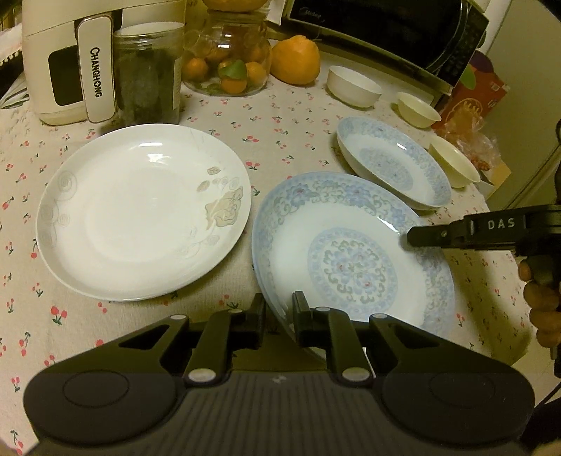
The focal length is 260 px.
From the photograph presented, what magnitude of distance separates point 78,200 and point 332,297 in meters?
0.216

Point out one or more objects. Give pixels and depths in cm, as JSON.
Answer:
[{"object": "table", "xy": [280, 140], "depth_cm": 28.4}, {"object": "glossy white porcelain plate", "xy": [140, 214], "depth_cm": 18.1}, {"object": "blue-patterned plate", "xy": [353, 252], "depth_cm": 20.7}]

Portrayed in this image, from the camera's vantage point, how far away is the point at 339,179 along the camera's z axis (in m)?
0.226

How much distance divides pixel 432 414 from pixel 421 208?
10.06 inches

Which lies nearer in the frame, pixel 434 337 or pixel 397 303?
pixel 434 337

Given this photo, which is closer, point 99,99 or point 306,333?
point 306,333

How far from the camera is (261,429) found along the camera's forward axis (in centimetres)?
4.2

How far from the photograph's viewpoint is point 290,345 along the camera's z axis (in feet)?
0.518

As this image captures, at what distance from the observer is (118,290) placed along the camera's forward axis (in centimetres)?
13.5

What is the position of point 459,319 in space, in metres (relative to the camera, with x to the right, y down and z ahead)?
(0.180, 0.079, 0.204)

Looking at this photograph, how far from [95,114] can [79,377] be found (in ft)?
0.827

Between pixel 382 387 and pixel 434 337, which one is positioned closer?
pixel 382 387

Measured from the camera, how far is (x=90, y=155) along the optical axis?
180 mm

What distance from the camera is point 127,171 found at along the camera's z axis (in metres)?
0.198

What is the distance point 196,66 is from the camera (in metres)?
0.295

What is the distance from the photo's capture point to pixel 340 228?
21.8cm

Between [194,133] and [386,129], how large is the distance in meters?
0.280

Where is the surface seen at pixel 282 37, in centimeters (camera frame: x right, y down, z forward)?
(0.7, -39.6, 40.2)
